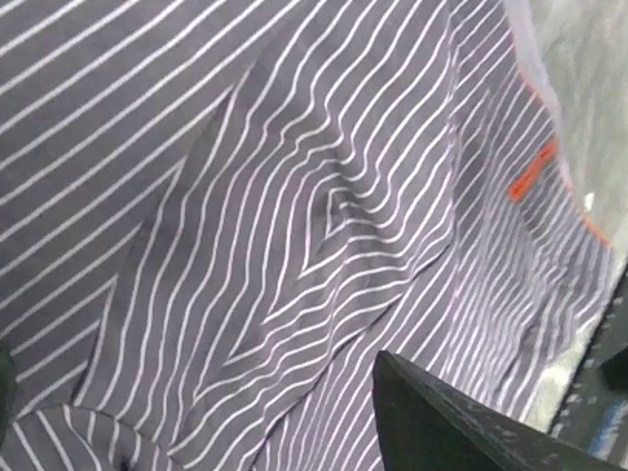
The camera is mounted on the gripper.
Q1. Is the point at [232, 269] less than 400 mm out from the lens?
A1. yes

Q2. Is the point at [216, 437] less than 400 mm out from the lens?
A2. yes

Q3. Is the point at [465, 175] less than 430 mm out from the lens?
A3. yes

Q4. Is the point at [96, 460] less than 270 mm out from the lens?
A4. yes

